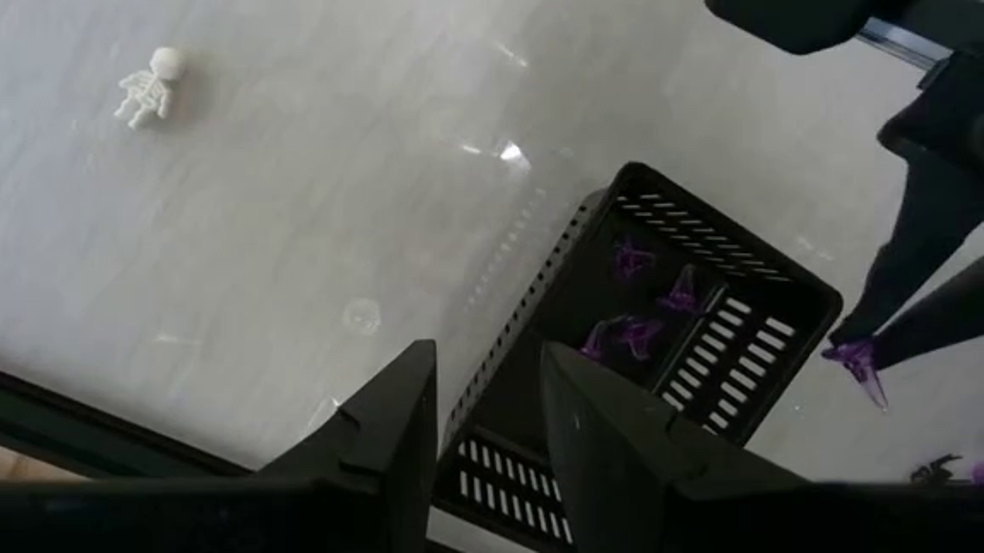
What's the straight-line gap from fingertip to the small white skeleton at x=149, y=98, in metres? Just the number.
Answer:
0.188
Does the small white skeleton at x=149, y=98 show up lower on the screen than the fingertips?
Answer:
no
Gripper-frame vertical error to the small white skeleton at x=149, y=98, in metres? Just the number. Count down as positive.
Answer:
-0.044
